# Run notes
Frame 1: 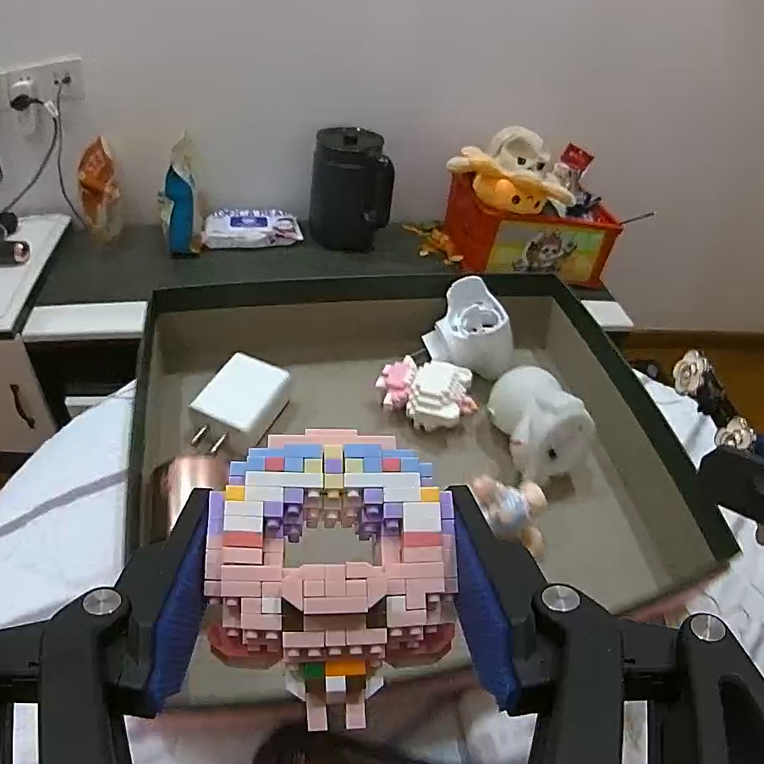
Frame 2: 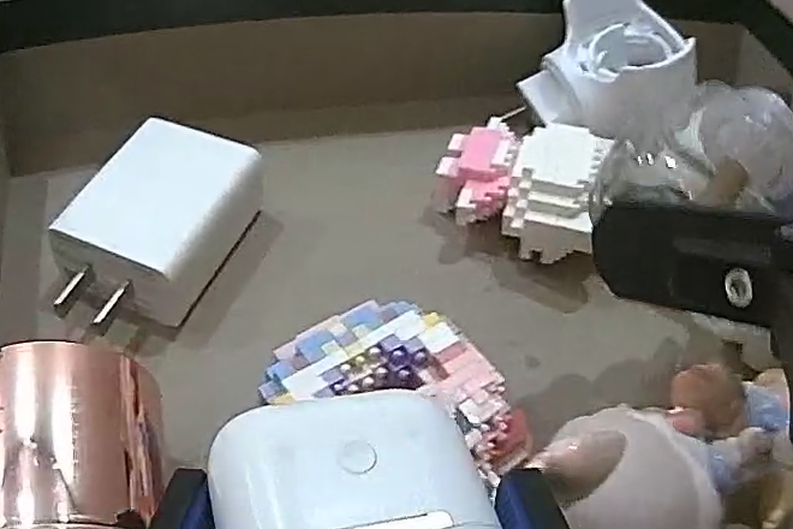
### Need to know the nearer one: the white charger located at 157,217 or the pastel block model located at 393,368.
pastel block model

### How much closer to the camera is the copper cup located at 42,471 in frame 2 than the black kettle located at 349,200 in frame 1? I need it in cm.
83.3

